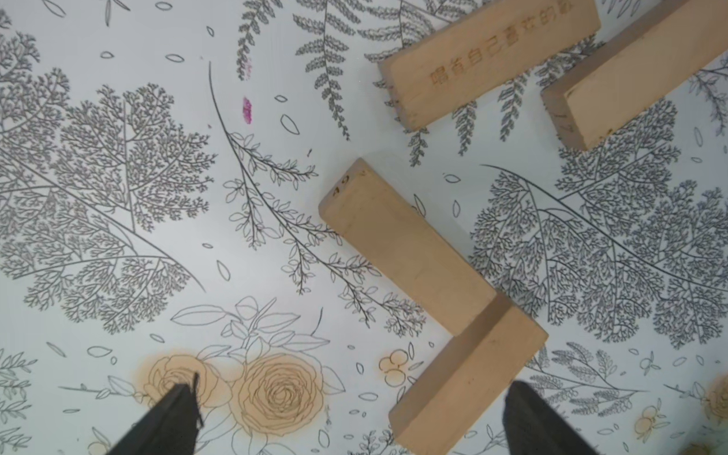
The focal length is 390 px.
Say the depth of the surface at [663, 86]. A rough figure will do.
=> 149 millimetres.
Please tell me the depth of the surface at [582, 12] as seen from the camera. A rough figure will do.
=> 134 millimetres or so.
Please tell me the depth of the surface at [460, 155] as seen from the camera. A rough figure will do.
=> I'd say 158 millimetres.
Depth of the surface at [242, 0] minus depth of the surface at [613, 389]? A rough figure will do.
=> Around -89 millimetres, I think.
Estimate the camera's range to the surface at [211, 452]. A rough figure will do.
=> Close to 178 millimetres.
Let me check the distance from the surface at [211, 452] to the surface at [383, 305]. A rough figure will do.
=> It comes to 97 millimetres.
